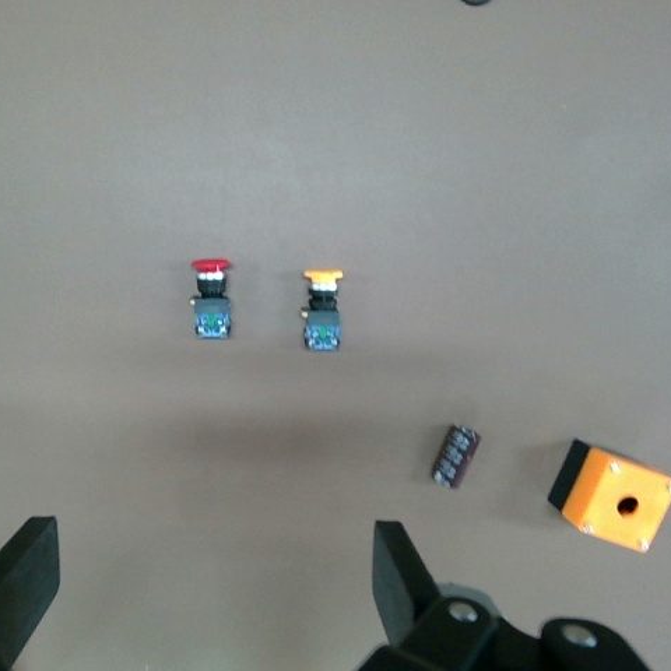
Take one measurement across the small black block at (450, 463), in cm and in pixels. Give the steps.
True size ≈ 6.6 cm
Edge pixels: (441, 484), (468, 427)
Size in pixels = √((468 − 441)² + (484 − 427)²) = 63 px
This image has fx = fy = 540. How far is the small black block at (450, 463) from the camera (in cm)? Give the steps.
Distance = focal length × true size ÷ size in pixels = 540 × 6.6 ÷ 63 = 56.6 cm
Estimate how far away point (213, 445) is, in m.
0.592
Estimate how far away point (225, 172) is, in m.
0.546
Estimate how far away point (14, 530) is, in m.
0.616
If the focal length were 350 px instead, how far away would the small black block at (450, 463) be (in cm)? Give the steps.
Distance = focal length × true size ÷ size in pixels = 350 × 6.6 ÷ 63 = 36.7 cm
